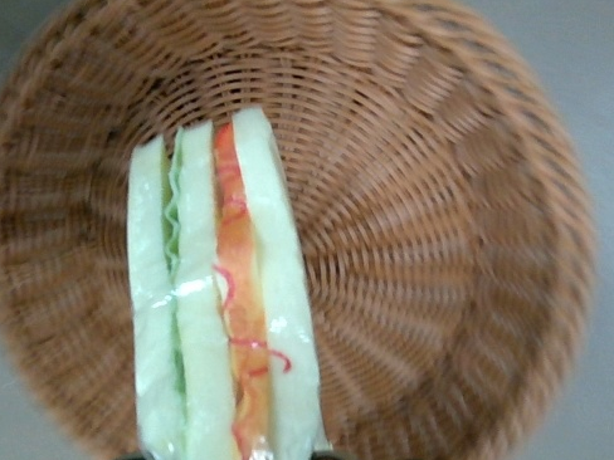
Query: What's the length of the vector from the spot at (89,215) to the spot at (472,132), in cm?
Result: 20.7 cm
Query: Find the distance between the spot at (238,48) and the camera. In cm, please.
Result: 23.6 cm
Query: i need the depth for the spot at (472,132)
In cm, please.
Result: 21.8 cm
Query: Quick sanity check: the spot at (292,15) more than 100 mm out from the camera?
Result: Yes
